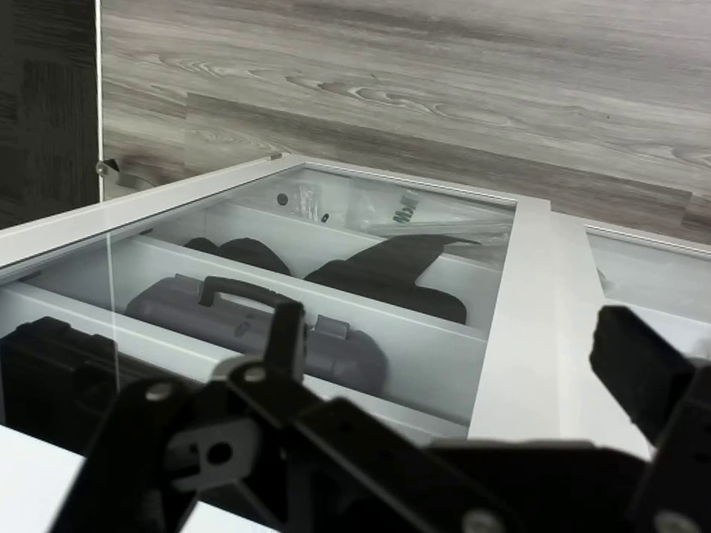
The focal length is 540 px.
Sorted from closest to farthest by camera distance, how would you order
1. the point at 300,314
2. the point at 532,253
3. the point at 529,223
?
the point at 300,314 < the point at 532,253 < the point at 529,223

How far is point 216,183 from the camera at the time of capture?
3.327 feet

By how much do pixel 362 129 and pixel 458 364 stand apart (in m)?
0.84

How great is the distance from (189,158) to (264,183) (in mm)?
520

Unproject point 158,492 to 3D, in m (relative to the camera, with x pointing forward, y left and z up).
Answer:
(0.084, 0.031, -0.035)

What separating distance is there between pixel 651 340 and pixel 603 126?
1214mm

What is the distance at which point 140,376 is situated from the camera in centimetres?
53.2

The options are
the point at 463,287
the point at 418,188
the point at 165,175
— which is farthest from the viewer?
the point at 165,175

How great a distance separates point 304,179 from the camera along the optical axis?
130.0 cm

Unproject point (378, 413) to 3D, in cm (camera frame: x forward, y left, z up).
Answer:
(49.6, -2.0, -13.4)

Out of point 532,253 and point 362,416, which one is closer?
point 362,416

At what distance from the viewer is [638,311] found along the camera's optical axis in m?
0.91

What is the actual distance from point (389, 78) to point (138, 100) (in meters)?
0.74

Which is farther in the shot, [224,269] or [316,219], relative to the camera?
[316,219]

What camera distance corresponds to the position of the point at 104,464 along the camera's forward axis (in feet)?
0.29

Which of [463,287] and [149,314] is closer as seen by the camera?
[149,314]

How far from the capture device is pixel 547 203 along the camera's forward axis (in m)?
1.23

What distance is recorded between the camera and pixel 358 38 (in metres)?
1.31

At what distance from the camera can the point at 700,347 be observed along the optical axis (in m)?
0.84

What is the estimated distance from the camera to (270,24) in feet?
4.47

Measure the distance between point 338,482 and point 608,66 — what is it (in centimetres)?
129.2

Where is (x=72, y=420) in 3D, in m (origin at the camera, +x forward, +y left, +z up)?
(0.529, 0.278, -0.151)

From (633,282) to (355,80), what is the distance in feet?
2.59
